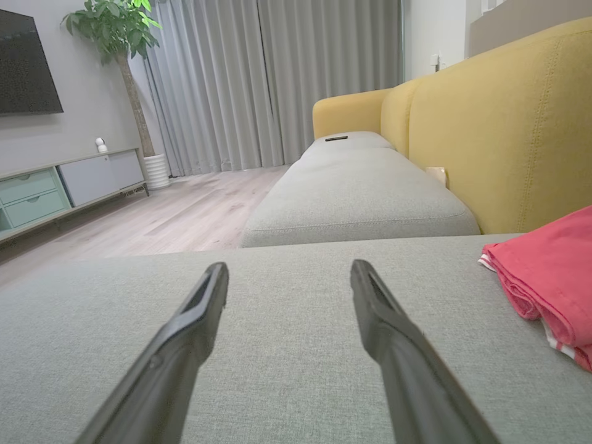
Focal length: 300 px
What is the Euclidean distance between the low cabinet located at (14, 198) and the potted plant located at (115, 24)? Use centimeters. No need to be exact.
202 cm
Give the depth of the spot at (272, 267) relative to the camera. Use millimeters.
414 mm
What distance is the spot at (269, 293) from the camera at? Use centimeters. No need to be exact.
35 cm
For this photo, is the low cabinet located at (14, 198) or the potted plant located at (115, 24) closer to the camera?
the low cabinet
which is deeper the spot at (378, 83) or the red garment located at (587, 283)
the spot at (378, 83)
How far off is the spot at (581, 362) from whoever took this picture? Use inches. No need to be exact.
8 in
